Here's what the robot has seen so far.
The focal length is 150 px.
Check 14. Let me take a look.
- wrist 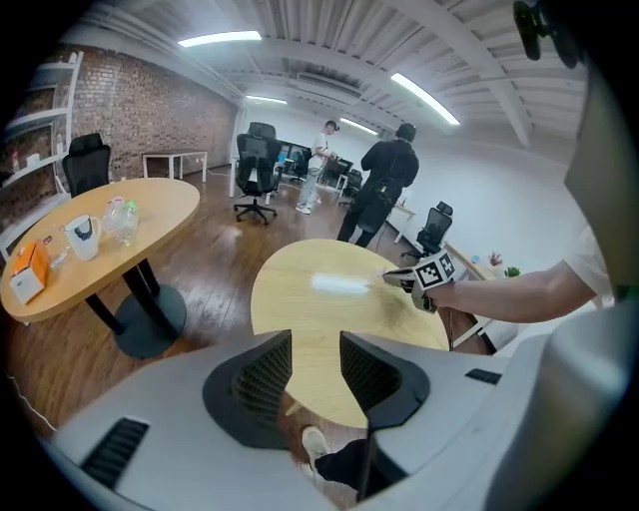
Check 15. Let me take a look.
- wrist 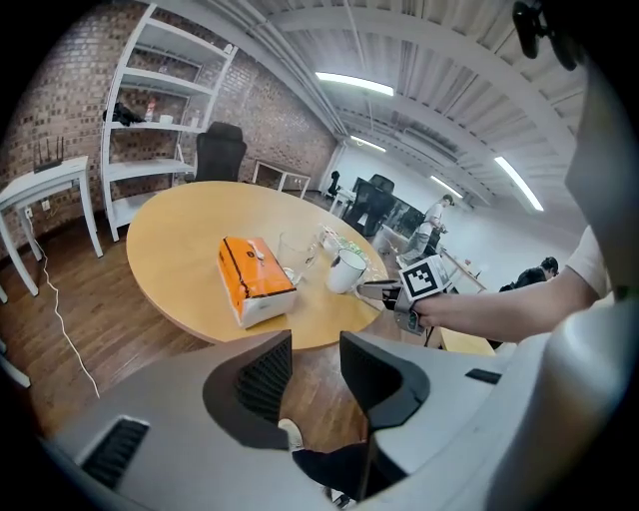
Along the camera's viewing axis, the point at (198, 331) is seventeen centimetres out.
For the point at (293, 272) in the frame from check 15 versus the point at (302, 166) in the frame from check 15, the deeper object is the point at (302, 166) in the frame from check 15.
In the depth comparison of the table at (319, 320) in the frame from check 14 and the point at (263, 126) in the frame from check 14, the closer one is the table at (319, 320) in the frame from check 14.
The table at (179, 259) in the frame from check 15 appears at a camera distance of twenty-five centimetres.
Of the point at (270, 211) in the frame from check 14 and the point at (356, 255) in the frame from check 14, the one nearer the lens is the point at (356, 255) in the frame from check 14.
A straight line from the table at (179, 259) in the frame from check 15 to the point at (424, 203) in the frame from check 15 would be six hundred twenty-four centimetres long.
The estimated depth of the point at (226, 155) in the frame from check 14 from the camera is four hundred fifty-one centimetres.
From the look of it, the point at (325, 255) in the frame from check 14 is fifty-two centimetres from the camera.
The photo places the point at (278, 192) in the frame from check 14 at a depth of three hundred fifty-four centimetres.
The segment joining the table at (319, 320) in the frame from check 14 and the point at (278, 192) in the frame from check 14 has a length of three hundred seventy-nine centimetres.
